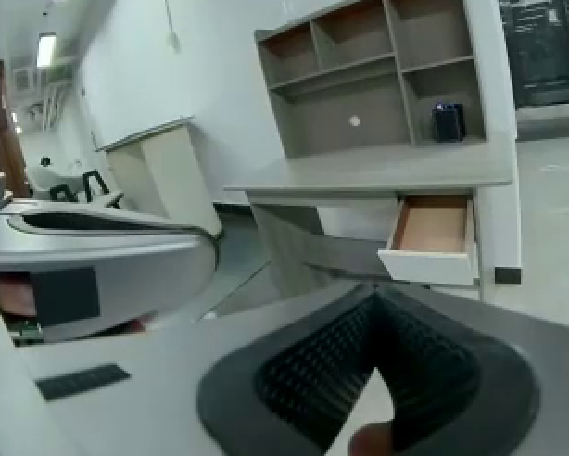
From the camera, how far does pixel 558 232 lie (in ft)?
3.457

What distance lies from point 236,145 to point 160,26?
1142 millimetres

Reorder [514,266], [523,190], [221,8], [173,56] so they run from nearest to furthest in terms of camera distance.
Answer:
[514,266], [221,8], [523,190], [173,56]

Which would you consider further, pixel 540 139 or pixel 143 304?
pixel 540 139

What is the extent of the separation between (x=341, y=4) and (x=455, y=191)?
74.3 cm

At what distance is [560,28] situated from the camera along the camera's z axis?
5.046ft

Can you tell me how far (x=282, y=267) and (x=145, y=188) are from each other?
1109mm

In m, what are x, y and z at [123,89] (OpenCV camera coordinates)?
(-1.721, -1.268, 2.629)

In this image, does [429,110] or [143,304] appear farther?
[429,110]

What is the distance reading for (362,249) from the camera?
119.1 centimetres

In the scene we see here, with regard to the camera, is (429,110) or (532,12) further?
(532,12)

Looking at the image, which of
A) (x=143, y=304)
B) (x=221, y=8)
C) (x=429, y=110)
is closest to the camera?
(x=143, y=304)

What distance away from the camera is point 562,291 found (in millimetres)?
812

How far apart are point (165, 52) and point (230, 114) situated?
845 mm

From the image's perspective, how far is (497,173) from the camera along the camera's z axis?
0.489 meters

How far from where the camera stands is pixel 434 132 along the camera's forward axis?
2.872 ft

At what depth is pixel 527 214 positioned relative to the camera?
1.297 meters

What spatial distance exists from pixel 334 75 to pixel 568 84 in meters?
3.182

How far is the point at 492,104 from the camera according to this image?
69.2 cm

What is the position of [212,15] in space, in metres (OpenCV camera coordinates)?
(-0.498, -1.163, 1.367)

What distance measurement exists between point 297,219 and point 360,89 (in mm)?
637

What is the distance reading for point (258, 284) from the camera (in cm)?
139.8

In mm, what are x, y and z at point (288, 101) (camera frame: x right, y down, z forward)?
(-5, -574, 1222)
